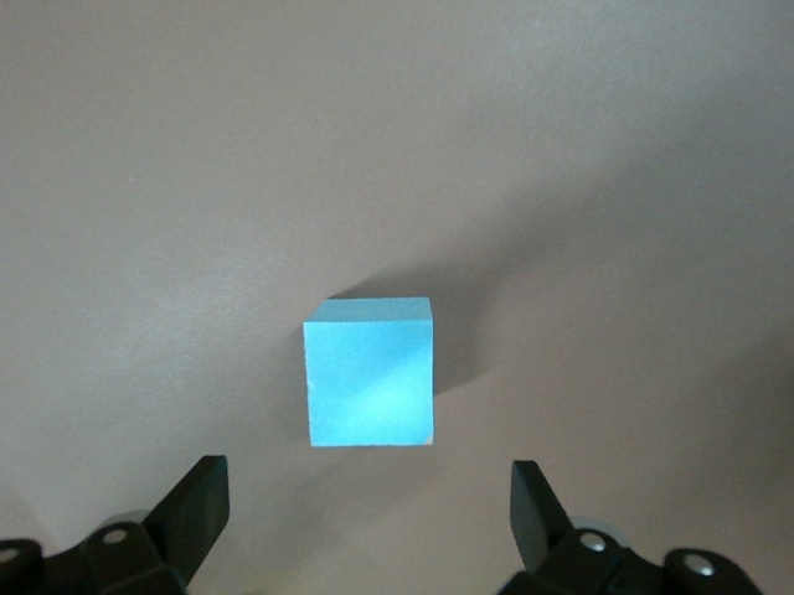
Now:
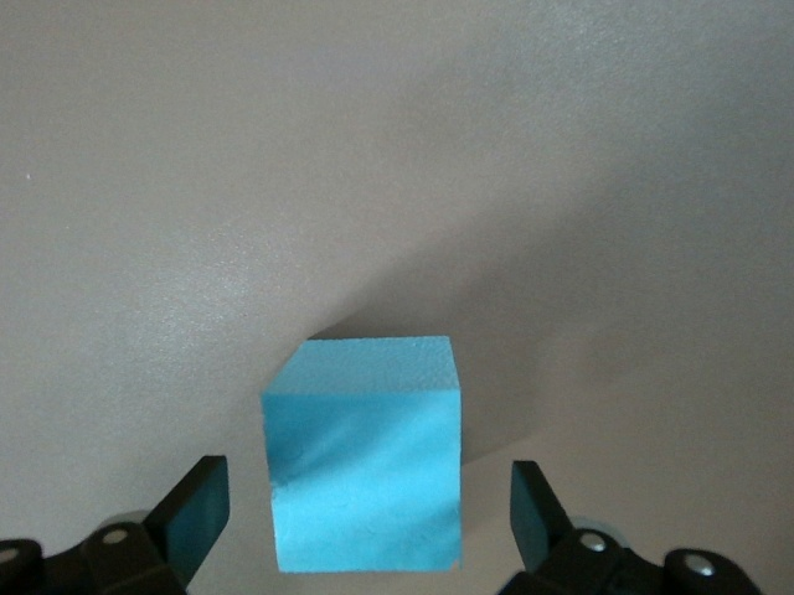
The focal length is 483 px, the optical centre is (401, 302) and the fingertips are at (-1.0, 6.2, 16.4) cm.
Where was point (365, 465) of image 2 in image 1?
[370, 371]
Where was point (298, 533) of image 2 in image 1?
[324, 419]
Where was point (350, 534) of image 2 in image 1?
[359, 420]
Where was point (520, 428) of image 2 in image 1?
[481, 366]
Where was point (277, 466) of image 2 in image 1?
[313, 371]
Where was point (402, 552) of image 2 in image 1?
[393, 432]
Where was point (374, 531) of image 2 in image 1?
[375, 418]
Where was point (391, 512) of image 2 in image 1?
[386, 404]
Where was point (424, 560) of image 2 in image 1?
[408, 439]
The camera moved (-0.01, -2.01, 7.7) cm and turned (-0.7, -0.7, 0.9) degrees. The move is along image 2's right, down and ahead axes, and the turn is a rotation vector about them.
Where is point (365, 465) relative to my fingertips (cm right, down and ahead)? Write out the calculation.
Match in image 1: (370, 371)
Lens distortion: small
Without the rotation = (370, 371) rotated by (0.7, 0.7, -0.9) degrees = (377, 365)
Disparity in y = 365 - 465 = -100 px
Pixels from centre = 365 - 302 = 63 px
Depth = (focal length * move down - pixels from centre * move ahead) / disparity = (483 * (-2.01) - 63 * 7.7) / (-100) = (-970.83 - 485.1) / (-100) = -1455.93 / (-100) = 14.6 cm
Right of the camera = (x - centre x) * depth / focal length = (365 - 401) * 14.6 / 483 = -1.1 cm
Down from the camera = (y - centre y) * depth / focal length = (465 - 302) * 14.6 / 483 = 4.9 cm
Offset = (right, down, depth) - fingertips = (-1.1, 4.9, 14.6) - (-1.0, 6.2, 16.4) = (-0.1, -1.3, -1.8) cm
Between the fingers? maybe
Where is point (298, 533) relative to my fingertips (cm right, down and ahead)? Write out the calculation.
Match in image 1: (324, 419)
Lens distortion: small
Without the rotation = (324, 419) rotated by (0.7, 0.7, -0.9) degrees = (332, 414)
Disparity in y = 414 - 533 = -119 px
Pixels from centre = 414 - 302 = 112 px
Depth = (focal length * move down - pixels from centre * move ahead) / disparity = (483 * (-2.01) - 112 * 7.7) / (-119) = (-970.83 - 862.4) / (-119) = -1833.23 / (-119) = 15.4 cm
Right of the camera = (x - centre x) * depth / focal length = (298 - 401) * 15.4 / 483 = -3.3 cm
Down from the camera = (y - centre y) * depth / focal length = (533 - 302) * 15.4 / 483 = 7.4 cm
Offset = (right, down, depth) - fingertips = (-3.3, 7.4, 15.4) - (-1.0, 6.2, 16.4) = (-2.3, 1.2, -1.0) cm
Between the fingers? maybe
